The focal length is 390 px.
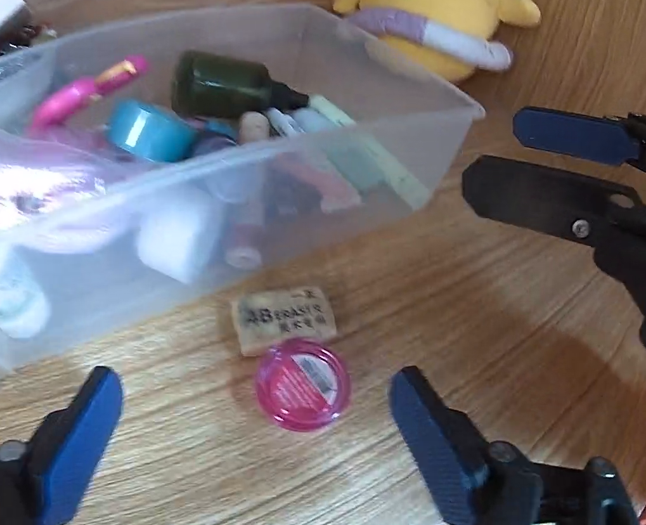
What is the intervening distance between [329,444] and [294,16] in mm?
265

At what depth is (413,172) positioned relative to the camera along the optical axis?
0.609 feet

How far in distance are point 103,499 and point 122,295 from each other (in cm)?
7.8

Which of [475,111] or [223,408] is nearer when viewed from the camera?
[223,408]

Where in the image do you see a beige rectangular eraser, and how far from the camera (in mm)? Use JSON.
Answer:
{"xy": [285, 319], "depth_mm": 154}

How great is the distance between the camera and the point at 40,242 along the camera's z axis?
0.09 metres

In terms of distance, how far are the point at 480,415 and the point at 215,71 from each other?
225 mm

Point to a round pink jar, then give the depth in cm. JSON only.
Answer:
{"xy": [302, 386], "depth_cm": 13.8}

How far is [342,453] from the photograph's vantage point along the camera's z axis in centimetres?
13.5

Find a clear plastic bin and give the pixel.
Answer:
[155, 252]

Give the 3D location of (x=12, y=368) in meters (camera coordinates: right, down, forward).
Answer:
(-0.124, 0.044, 0.117)

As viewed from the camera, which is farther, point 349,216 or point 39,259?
point 349,216

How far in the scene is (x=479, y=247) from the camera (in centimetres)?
22.1

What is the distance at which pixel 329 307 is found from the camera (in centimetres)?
16.2

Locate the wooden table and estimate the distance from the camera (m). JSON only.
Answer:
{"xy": [193, 524], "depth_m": 0.107}

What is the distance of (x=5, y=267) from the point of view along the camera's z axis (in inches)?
3.21

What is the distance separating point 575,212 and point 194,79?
0.643 ft

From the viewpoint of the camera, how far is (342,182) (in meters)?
0.16

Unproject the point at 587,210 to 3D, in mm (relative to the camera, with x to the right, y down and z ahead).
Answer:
(68, -13, 82)

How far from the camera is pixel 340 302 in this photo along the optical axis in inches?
7.00

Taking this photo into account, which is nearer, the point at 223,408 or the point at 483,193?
the point at 483,193
